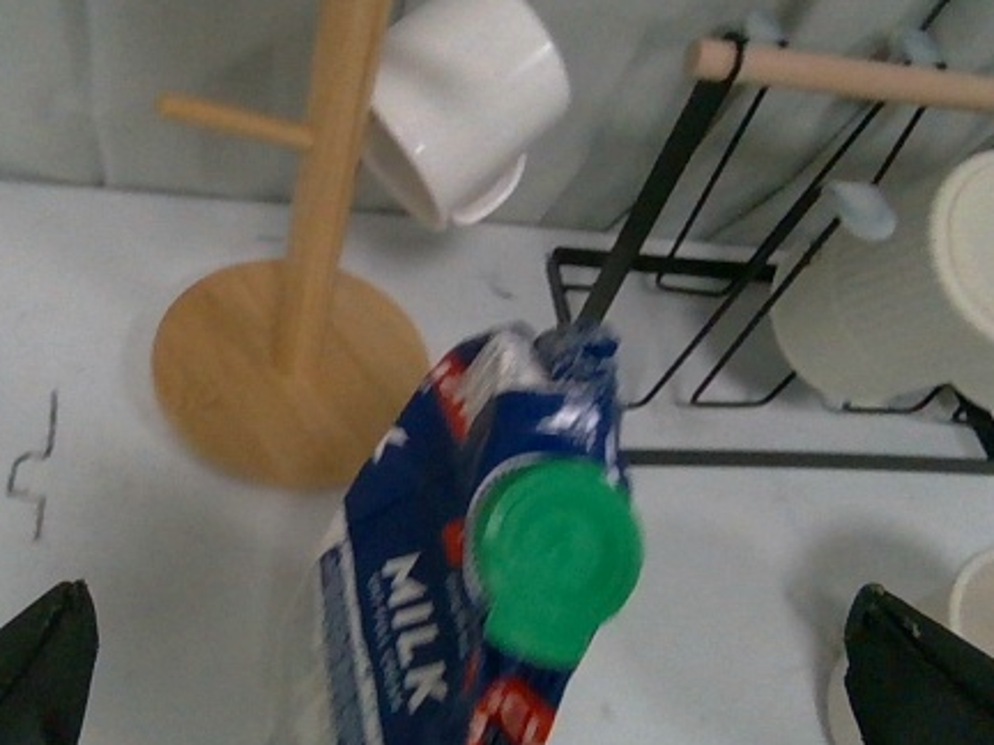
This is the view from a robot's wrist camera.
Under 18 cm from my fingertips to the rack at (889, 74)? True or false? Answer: False
